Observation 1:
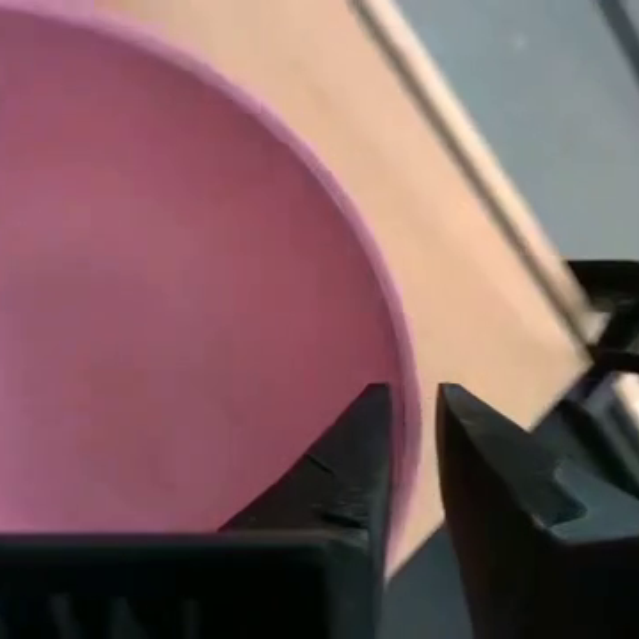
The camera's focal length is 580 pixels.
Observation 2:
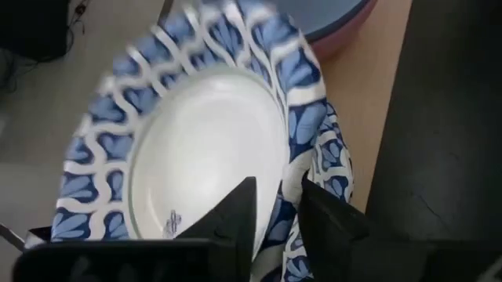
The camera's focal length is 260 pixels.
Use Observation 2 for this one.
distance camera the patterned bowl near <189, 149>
Estimated at 6.6 inches.
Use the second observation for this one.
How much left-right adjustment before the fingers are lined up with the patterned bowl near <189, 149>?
Something like 2.1 inches left.
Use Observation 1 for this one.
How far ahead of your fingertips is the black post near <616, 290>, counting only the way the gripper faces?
Approx. 7.0 inches.
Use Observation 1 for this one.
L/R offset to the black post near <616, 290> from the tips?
Just about 4.4 inches right.
